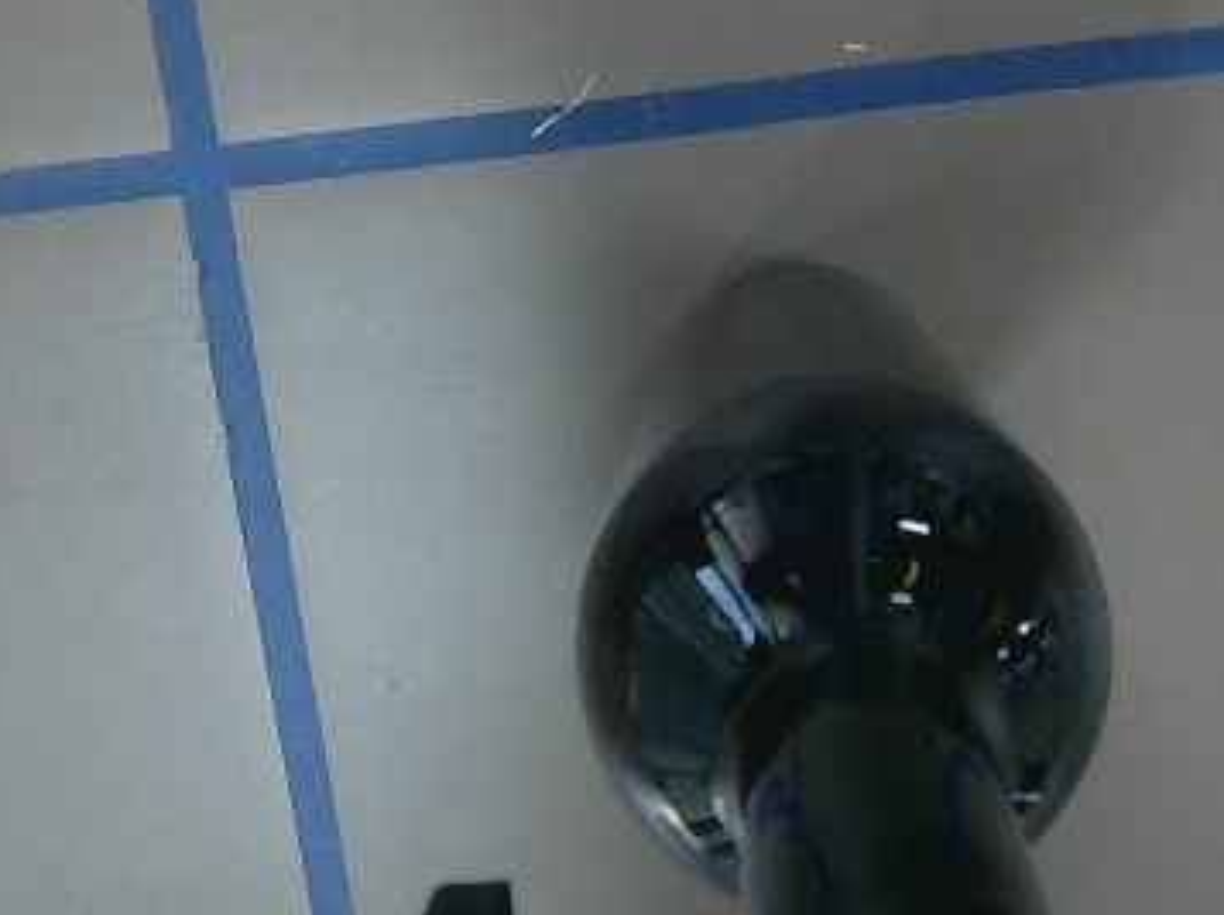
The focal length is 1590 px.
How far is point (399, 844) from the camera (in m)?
0.38
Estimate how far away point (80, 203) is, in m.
0.35
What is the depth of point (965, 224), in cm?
35.1
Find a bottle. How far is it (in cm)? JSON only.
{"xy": [845, 642], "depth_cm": 18.5}
